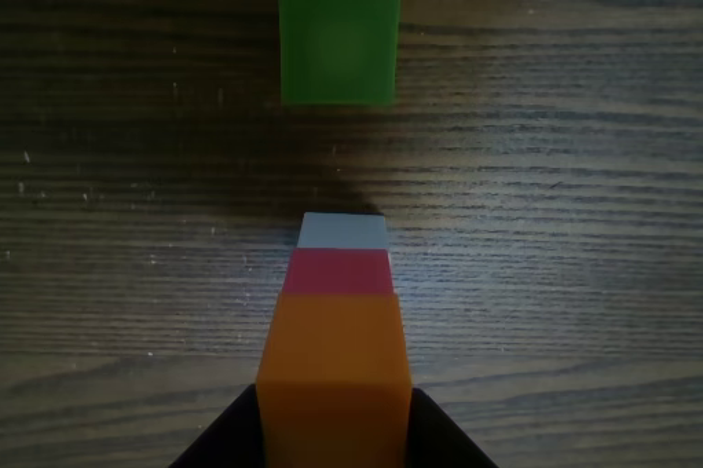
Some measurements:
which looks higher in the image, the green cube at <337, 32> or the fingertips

The green cube at <337, 32>.

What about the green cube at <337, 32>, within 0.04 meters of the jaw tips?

No.

